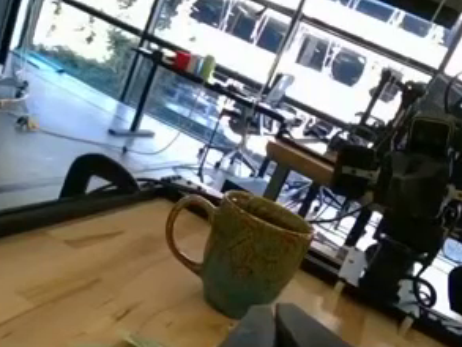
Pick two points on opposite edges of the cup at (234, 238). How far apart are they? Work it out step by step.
Physical span ~ 12.7 cm
Edge pixels: (205, 298), (256, 195)
Span in the image = sqrt((256 - 205)**2 + (298 - 195)**2) = 115 px
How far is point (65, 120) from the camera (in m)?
4.449
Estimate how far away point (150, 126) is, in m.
4.650
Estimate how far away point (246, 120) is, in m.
4.298
